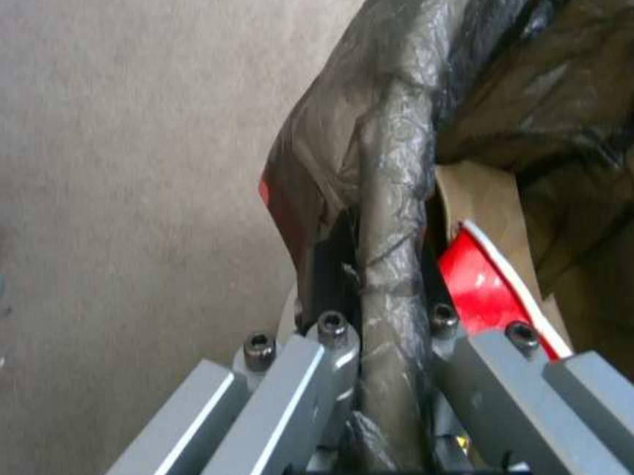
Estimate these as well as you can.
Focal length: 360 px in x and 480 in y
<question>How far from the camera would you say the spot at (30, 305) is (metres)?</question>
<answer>0.308 metres</answer>
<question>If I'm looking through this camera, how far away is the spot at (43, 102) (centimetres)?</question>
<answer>35.2 centimetres</answer>
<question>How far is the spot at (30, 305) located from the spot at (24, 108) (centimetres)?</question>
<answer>14.7 centimetres</answer>
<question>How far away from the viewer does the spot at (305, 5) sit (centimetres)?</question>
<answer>47.4 centimetres</answer>
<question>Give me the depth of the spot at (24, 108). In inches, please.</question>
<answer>13.6 inches</answer>
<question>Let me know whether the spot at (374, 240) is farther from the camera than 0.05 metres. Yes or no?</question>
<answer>yes</answer>
